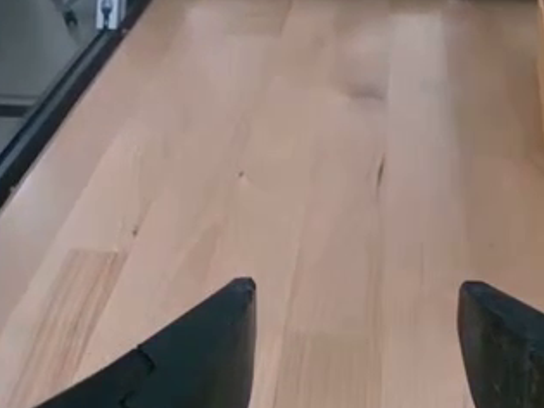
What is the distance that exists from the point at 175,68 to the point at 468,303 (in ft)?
1.315

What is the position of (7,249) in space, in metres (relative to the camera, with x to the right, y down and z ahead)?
(-0.147, 0.026, 0.322)

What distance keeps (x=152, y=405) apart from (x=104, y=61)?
1.543 ft

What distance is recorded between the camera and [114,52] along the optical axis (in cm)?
49.0

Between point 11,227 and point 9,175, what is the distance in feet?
0.169

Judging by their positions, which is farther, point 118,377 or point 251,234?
point 251,234

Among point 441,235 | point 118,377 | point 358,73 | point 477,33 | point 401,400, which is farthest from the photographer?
point 477,33

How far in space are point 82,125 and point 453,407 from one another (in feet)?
1.016

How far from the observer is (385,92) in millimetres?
416

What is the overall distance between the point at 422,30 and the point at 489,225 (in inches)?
9.42

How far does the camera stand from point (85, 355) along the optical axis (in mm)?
266

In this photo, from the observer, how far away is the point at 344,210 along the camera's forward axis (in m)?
0.327

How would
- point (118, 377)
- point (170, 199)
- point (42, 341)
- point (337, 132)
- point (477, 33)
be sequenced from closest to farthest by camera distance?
1. point (118, 377)
2. point (42, 341)
3. point (170, 199)
4. point (337, 132)
5. point (477, 33)

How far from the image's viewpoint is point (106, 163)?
0.374 metres

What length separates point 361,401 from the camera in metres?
0.238

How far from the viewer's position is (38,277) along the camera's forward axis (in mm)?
305

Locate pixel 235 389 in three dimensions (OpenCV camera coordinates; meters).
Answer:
(-0.006, 0.029, 0.087)

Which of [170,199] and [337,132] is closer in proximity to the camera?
[170,199]

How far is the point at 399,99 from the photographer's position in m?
0.407

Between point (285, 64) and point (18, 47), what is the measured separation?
2092 millimetres

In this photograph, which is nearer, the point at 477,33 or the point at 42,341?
the point at 42,341

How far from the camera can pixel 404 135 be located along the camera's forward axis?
0.375 metres

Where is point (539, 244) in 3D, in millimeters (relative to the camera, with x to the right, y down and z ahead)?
(146, 22, 296)
